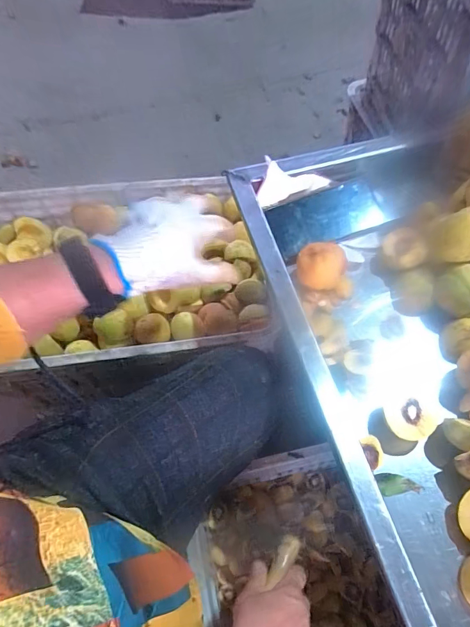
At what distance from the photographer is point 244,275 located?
716 mm

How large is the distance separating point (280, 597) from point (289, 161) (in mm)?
528

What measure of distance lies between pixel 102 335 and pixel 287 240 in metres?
0.33

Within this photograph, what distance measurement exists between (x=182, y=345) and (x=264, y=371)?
0.724 ft

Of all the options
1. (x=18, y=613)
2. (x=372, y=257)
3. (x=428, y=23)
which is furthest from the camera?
(x=428, y=23)

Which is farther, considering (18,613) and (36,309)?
(36,309)

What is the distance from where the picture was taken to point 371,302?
0.50 m

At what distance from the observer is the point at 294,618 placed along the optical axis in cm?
30.0

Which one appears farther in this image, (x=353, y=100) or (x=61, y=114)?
(x=61, y=114)

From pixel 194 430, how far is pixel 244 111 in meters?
1.37

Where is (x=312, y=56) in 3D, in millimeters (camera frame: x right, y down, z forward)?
(315, -911, 1633)

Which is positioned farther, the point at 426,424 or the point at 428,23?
the point at 428,23

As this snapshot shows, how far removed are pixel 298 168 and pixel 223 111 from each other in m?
1.07

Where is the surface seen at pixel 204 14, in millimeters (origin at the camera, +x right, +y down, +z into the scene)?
(-86, -1167, 1909)

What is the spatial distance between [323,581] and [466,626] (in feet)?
0.80

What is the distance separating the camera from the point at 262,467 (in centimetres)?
50.9

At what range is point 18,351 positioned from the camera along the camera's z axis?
0.35 m

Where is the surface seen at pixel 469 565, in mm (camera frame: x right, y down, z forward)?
(228, 244, 301)

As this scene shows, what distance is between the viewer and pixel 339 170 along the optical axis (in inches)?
22.73

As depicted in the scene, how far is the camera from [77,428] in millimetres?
425

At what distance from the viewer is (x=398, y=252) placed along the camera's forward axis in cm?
50.6

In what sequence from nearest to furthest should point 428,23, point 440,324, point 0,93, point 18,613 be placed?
point 18,613, point 440,324, point 428,23, point 0,93

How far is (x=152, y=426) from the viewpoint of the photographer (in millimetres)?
416
